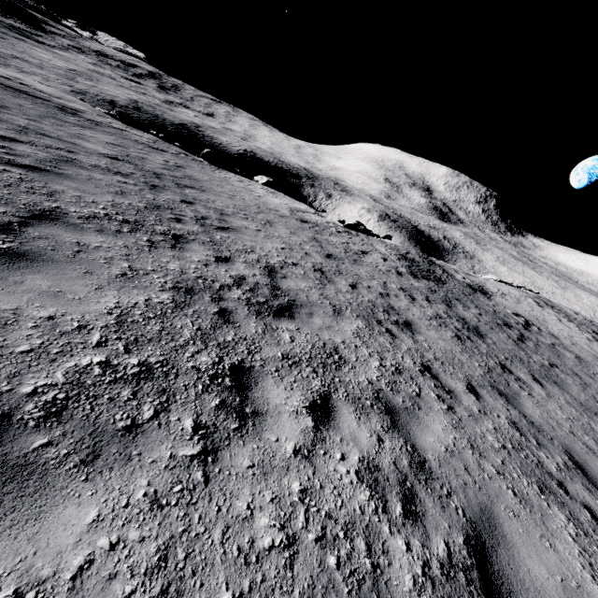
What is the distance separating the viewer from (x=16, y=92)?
12.5 m

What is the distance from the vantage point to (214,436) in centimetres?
258

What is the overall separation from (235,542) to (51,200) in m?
5.95

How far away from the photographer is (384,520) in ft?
8.46

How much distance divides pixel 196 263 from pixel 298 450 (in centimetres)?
397

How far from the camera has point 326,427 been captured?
130 inches

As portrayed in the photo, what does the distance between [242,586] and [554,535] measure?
369 centimetres

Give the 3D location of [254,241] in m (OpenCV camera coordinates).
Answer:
(-1.28, -1.66, 8.66)

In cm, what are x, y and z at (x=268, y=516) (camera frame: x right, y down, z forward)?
(-22, 160, 220)

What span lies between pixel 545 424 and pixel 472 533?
188 inches

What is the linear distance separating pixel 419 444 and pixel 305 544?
2.15m

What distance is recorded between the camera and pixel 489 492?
3512 mm

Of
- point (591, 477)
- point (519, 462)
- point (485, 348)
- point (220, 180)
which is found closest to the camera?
point (519, 462)

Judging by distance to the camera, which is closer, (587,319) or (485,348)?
(485,348)

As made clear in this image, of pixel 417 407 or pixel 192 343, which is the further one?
pixel 417 407

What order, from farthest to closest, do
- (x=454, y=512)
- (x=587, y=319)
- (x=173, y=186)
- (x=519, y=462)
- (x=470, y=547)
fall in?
1. (x=587, y=319)
2. (x=173, y=186)
3. (x=519, y=462)
4. (x=454, y=512)
5. (x=470, y=547)

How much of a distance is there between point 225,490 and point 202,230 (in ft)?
21.3

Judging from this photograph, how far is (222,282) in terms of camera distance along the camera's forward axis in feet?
17.8

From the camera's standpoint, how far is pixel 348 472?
2.88m

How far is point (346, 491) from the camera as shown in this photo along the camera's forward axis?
2.68 metres

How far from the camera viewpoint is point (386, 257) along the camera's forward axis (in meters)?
15.5

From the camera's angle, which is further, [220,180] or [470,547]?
[220,180]

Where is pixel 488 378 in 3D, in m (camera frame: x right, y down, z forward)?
(4.49, 1.90, 7.09)
